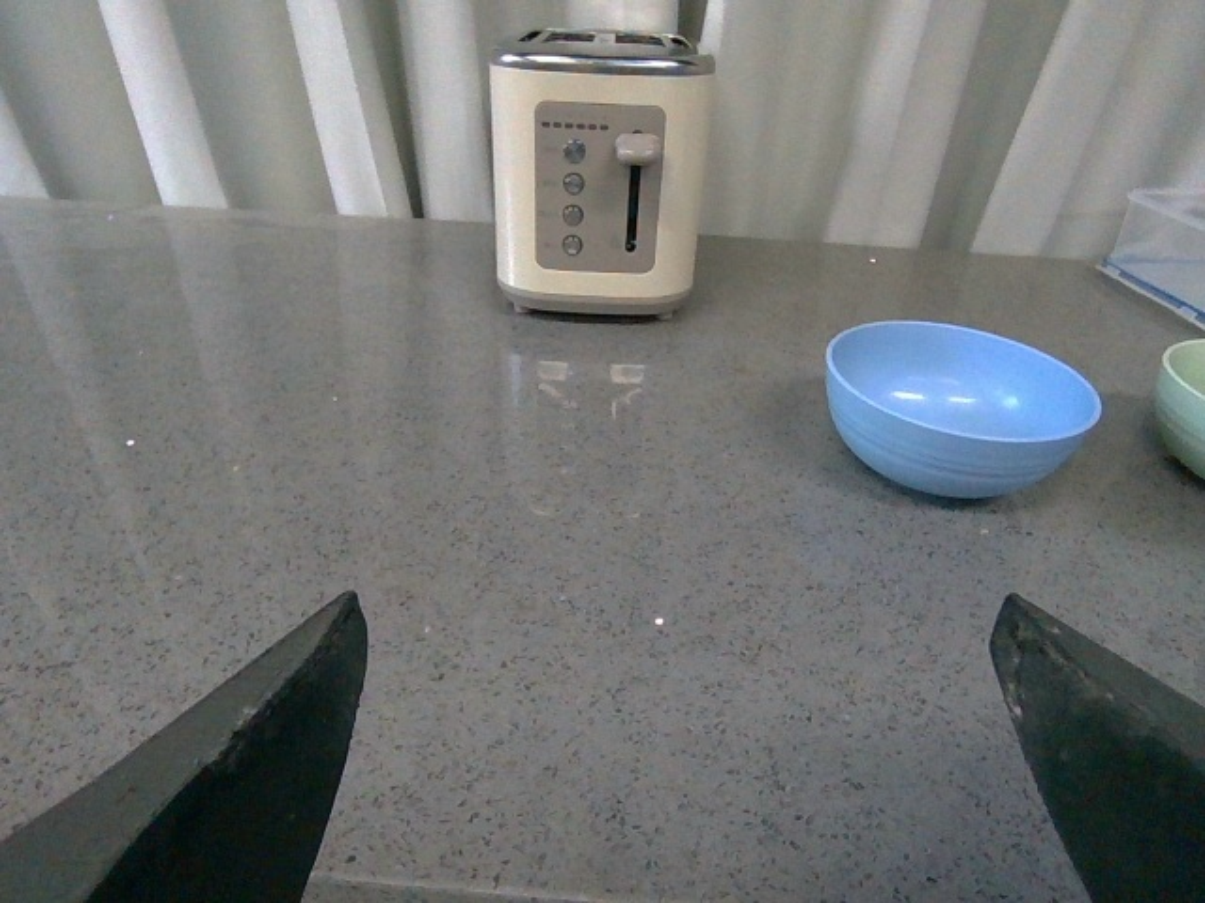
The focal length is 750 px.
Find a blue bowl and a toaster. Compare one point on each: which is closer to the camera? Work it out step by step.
Blue bowl: at (961, 412), depth ≈ 44.7 cm
Toaster: at (599, 111), depth ≈ 49.5 cm
Compare the depths: 44.7 < 49.5
Answer: blue bowl
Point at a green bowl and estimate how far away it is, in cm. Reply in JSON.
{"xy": [1190, 424], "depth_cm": 40.0}
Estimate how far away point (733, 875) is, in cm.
22.3
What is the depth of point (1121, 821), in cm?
7.9
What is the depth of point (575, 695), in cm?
27.7
